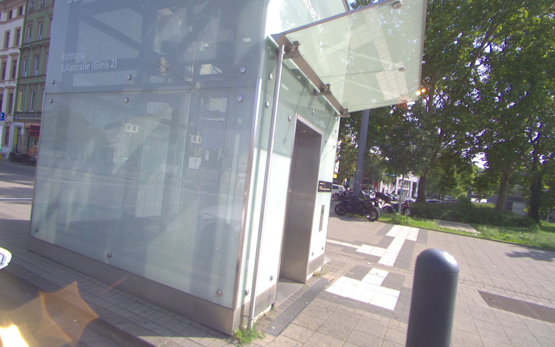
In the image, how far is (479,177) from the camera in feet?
124

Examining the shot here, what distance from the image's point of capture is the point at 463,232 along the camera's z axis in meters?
11.9

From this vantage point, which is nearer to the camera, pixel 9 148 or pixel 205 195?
pixel 205 195

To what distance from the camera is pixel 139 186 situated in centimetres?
301

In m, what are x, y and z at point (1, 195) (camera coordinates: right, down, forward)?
(-8.56, 0.44, 8.81)

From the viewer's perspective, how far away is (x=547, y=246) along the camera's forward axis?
9.93 metres

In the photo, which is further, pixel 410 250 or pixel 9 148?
pixel 9 148

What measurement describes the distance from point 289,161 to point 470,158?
99.8ft

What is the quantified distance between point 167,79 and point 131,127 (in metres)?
0.68

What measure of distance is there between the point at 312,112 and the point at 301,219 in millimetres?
1513

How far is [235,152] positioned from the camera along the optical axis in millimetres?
2535

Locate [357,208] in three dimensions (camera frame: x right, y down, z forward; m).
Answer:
(3.44, 1.15, 12.45)

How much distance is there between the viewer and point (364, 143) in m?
15.2

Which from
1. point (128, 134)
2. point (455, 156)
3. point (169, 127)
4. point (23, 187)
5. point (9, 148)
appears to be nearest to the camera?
point (169, 127)

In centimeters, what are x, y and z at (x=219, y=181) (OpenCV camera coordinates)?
(-54, 0, 259)

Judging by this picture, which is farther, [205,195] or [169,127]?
[169,127]

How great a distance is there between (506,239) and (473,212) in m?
12.2

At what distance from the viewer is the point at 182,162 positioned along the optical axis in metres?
2.83

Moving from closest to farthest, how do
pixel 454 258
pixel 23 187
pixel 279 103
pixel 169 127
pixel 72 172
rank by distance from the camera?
pixel 279 103
pixel 169 127
pixel 72 172
pixel 454 258
pixel 23 187

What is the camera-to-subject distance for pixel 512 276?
6130 millimetres

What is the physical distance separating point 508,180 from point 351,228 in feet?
72.5

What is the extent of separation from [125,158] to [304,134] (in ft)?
7.79

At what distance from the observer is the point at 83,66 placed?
348cm
